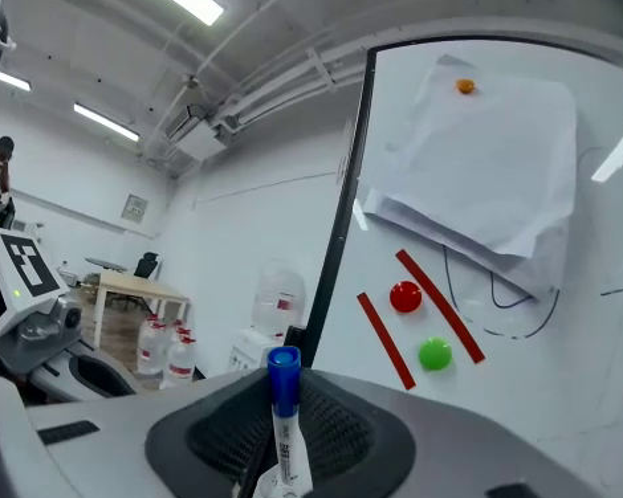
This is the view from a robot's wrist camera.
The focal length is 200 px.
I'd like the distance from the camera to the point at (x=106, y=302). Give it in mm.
Depth: 2453 mm.
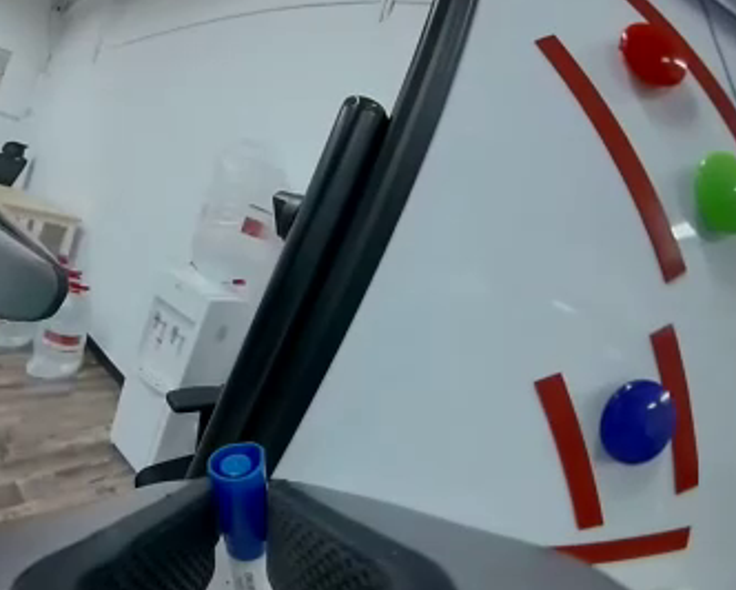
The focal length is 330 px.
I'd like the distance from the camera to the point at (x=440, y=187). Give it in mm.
Depth: 138 mm.
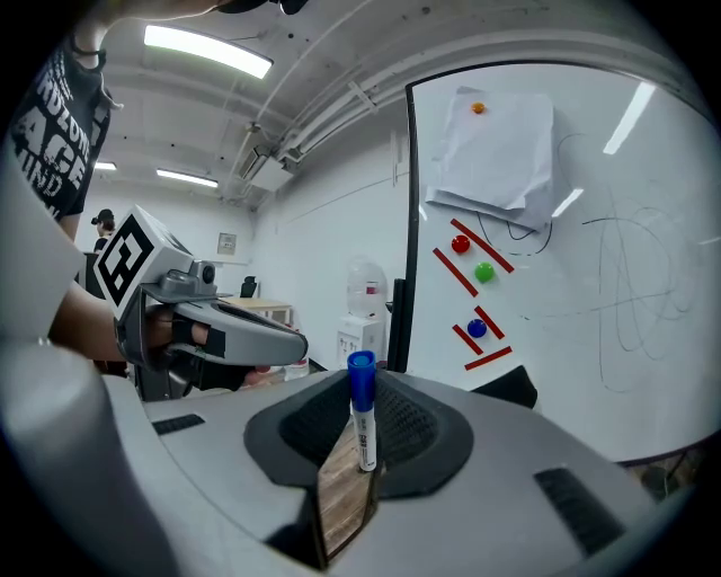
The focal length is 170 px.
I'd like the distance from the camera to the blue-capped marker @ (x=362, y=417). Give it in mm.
Depth: 111 mm.
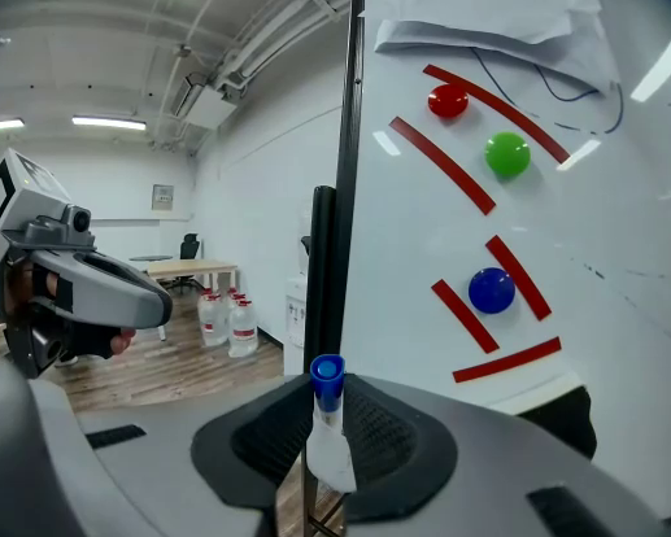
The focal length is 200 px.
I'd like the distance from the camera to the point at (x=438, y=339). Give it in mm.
Depth: 132 mm.
